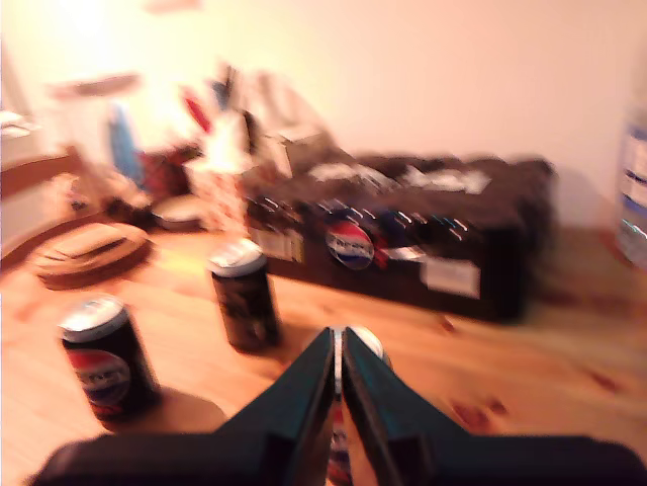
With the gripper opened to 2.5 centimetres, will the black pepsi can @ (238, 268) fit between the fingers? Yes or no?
no
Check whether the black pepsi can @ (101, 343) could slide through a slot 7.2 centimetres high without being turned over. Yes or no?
no
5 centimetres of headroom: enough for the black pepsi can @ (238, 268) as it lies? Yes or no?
no
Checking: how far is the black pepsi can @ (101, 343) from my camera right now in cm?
About 41.2 centimetres.
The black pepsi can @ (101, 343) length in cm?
close to 12.0 centimetres
